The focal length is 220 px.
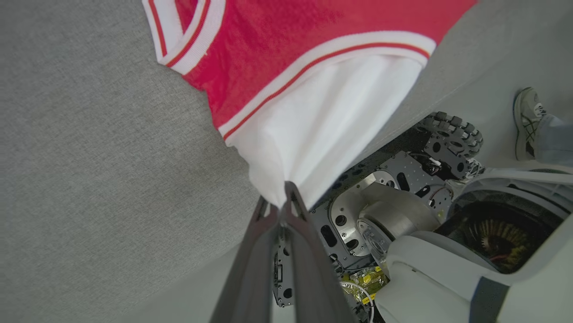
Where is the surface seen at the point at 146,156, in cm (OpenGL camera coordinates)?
(-11.3, 1.2, -17.5)

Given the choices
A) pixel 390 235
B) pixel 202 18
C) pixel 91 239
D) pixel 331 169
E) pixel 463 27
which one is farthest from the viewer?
pixel 390 235

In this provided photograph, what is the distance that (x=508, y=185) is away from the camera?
23.9 centimetres

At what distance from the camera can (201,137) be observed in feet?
0.612

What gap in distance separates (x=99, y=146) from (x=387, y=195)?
1.410 feet

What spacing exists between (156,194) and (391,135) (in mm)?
256

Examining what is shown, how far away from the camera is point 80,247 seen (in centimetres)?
17.4

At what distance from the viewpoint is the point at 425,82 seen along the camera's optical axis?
0.850 ft

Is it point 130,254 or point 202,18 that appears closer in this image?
point 202,18

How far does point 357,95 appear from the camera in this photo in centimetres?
13.8

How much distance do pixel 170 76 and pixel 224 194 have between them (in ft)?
0.357

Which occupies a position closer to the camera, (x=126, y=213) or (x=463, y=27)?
(x=126, y=213)

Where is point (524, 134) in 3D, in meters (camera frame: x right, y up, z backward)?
(0.688, 0.107, -0.598)

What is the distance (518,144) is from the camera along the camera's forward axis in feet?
2.010

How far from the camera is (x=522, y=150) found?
0.619 metres

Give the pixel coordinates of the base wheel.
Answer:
(451, 134)

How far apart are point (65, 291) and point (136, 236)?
77 millimetres

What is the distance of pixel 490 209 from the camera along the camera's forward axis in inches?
9.64
